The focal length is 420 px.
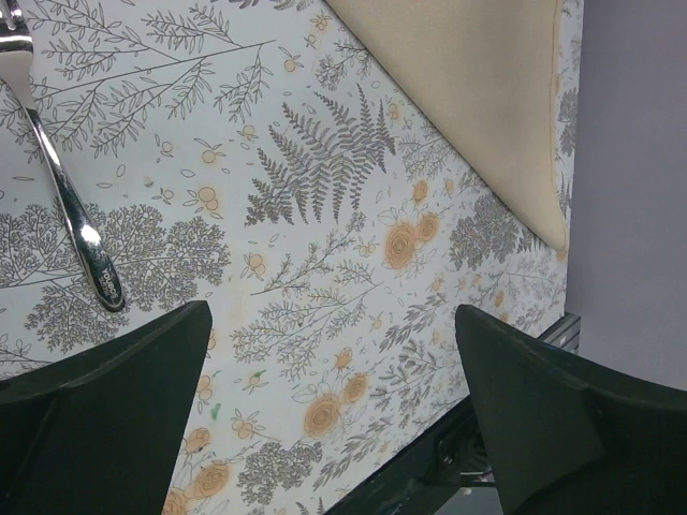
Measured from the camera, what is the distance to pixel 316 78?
306 millimetres

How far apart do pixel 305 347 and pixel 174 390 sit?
0.24m

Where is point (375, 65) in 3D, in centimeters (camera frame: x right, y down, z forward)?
(3.2, -15.8, 33.9)

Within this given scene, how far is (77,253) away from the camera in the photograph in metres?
0.23

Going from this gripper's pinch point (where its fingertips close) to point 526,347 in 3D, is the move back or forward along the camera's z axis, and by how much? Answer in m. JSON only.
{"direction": "back", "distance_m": 0.049}

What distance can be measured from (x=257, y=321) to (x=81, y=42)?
0.20 m

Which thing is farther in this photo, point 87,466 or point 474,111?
point 474,111

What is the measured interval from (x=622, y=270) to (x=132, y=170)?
687mm

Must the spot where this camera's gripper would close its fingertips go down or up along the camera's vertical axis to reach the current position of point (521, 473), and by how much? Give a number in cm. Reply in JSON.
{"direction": "down", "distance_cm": 3.2}

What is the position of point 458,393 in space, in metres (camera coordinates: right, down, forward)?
(0.154, 0.164, 0.523)

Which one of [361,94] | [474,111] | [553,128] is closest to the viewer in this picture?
[361,94]

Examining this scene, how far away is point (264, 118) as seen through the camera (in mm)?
287

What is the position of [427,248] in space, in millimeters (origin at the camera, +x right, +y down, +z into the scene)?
(94, -13, 426)

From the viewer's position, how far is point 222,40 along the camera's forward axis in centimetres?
25.9

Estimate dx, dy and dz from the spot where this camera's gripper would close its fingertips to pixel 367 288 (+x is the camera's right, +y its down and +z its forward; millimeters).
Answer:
(31, 6, 234)

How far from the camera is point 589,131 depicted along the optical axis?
1.978 ft

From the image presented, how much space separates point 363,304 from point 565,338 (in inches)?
19.64

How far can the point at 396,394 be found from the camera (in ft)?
1.45

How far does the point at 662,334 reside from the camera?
2.061ft

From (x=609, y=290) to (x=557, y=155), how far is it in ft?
0.83

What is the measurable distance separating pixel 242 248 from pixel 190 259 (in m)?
0.04

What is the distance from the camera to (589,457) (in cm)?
7.1

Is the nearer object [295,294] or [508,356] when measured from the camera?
[508,356]

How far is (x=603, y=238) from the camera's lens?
641 mm

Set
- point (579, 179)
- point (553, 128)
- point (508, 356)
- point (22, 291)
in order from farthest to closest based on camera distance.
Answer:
point (579, 179)
point (553, 128)
point (22, 291)
point (508, 356)

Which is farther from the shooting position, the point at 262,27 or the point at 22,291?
the point at 262,27

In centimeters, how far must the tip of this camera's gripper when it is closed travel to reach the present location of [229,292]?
16.4
